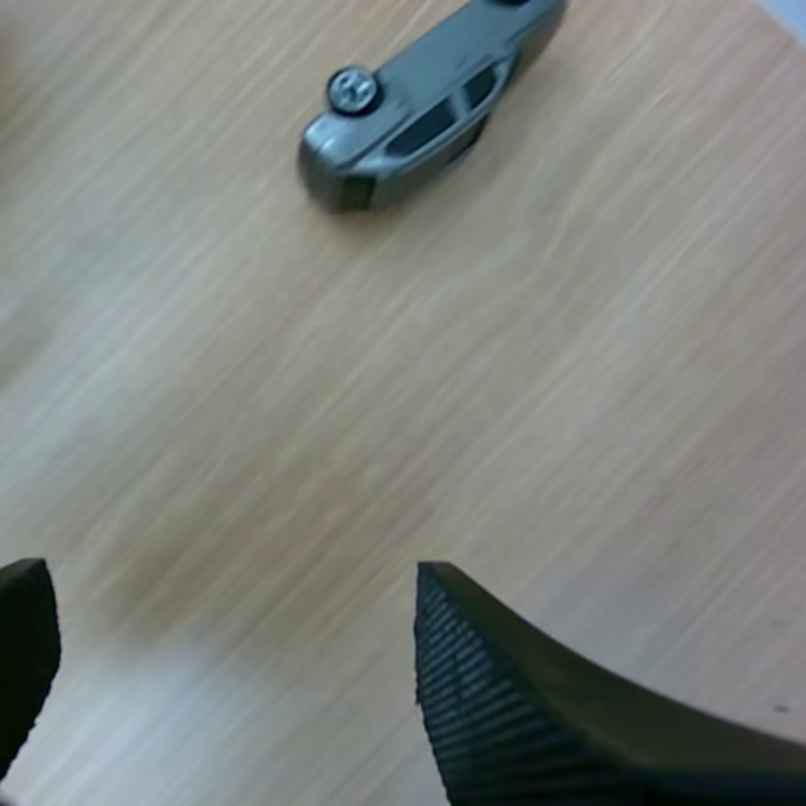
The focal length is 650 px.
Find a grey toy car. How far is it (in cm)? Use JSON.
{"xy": [430, 104], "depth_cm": 13.1}
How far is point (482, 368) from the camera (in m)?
0.148
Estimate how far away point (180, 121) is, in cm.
15.0
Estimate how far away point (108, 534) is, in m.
0.145
